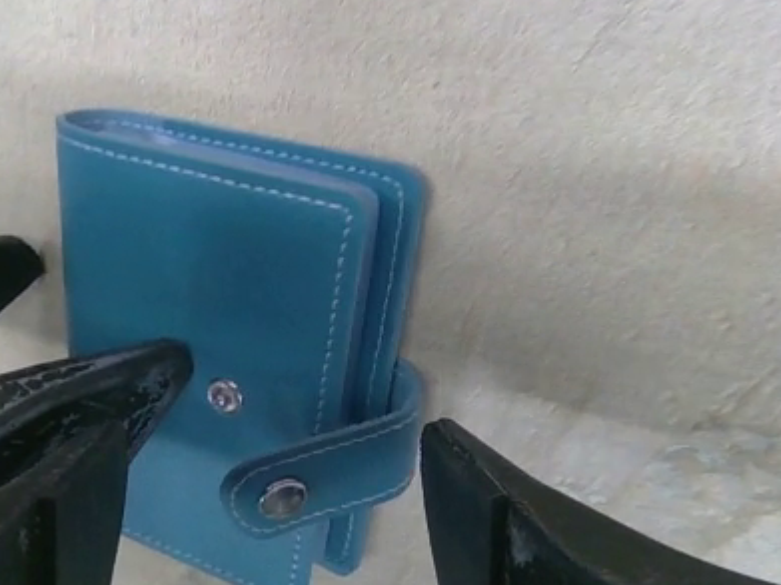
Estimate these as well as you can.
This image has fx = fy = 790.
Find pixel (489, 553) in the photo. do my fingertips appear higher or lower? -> Higher.
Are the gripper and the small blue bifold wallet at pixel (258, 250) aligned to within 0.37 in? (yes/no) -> No.
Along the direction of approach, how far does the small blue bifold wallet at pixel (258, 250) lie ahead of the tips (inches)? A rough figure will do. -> 1 in.
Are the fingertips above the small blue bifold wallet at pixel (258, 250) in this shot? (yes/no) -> No.
